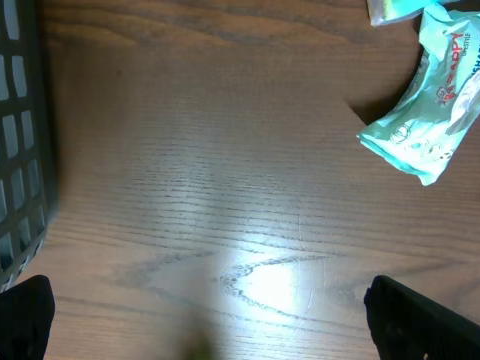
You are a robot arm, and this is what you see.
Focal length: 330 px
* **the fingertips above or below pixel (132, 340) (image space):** above
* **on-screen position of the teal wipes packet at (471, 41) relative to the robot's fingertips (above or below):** above
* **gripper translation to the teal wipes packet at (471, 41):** 0.16 meters to the right, 0.06 meters up, 0.14 meters forward
